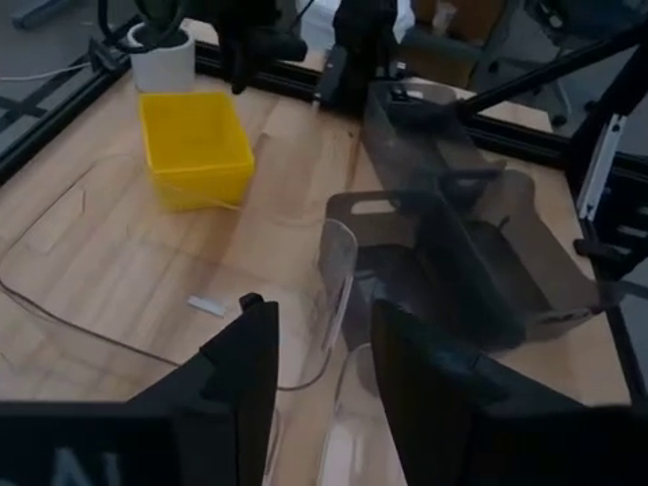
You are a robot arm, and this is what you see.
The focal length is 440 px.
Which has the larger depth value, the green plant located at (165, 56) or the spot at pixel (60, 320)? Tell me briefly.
The green plant located at (165, 56), I'd say.

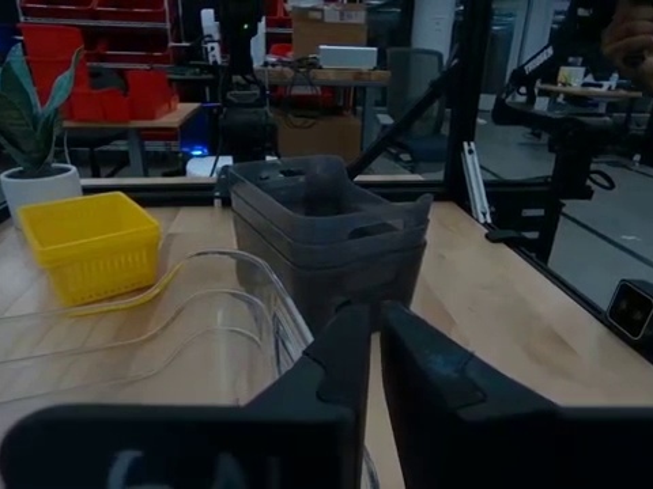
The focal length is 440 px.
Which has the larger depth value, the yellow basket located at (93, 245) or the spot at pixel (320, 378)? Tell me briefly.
The yellow basket located at (93, 245), I'd say.

